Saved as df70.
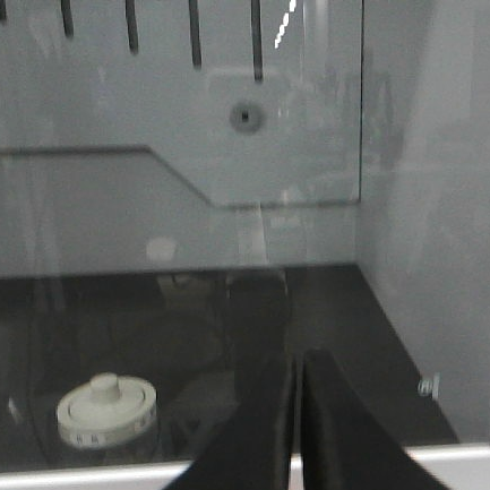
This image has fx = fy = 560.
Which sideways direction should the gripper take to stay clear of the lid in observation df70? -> right
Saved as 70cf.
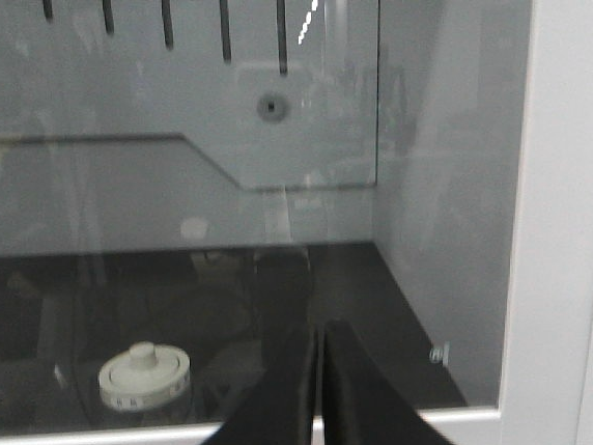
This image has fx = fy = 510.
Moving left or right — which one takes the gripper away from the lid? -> right
